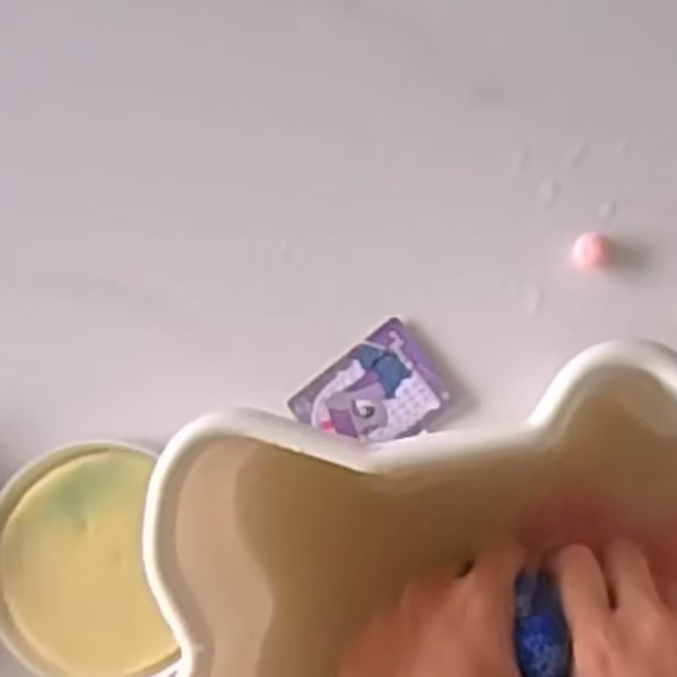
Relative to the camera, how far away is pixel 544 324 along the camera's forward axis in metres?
0.43

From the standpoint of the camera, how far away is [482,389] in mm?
433

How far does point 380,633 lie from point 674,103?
242mm

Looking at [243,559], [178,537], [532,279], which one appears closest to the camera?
[178,537]

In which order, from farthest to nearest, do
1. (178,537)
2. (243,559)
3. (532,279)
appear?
(532,279) → (243,559) → (178,537)

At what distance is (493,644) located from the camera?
14.54 inches

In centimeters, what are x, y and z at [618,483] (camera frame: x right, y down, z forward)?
(10.9, 5.6, 40.6)

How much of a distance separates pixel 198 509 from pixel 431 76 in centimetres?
21.0

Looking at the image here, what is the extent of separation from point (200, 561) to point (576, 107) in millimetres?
239

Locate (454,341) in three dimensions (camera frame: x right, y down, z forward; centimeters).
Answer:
(4.9, 0.2, 43.9)

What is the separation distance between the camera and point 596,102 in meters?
0.43

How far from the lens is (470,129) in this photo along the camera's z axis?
0.44 metres

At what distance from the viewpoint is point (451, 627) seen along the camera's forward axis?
0.37 m

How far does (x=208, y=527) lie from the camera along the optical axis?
1.181 ft

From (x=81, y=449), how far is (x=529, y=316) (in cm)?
19.6

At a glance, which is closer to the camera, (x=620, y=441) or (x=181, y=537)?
(x=181, y=537)

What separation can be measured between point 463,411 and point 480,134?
116 millimetres

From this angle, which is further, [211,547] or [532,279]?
[532,279]

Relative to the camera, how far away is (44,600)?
1.430 ft

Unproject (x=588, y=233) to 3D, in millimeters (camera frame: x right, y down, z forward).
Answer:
(102, -43, 429)

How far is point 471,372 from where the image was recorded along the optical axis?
0.43 m

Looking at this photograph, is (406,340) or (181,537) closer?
(181,537)

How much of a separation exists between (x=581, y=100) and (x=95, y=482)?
0.26 metres
